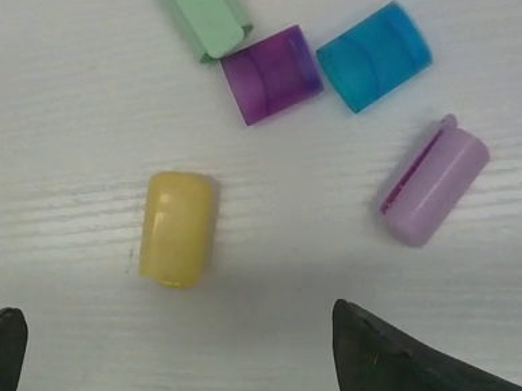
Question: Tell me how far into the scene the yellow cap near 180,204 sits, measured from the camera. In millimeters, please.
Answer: 193 millimeters.

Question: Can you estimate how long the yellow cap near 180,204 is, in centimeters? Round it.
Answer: 4 centimeters.

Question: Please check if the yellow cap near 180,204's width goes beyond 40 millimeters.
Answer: Nope.

